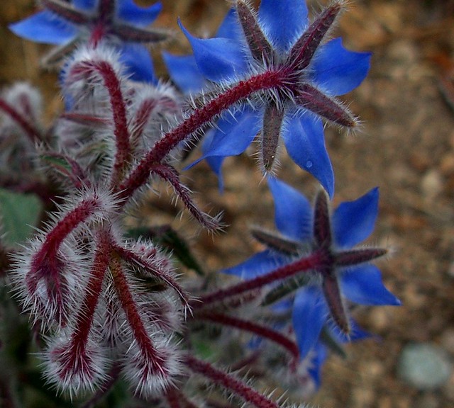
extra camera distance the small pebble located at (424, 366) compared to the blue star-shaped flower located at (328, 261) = 8.8 cm.
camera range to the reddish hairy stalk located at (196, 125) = 11.7 cm.
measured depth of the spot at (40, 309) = 11.4 cm.
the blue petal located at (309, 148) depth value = 12.1 cm.
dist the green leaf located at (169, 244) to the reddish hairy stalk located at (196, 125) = 2.7 cm.
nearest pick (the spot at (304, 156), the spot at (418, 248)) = The spot at (304, 156).
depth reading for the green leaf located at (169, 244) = 13.9 cm.
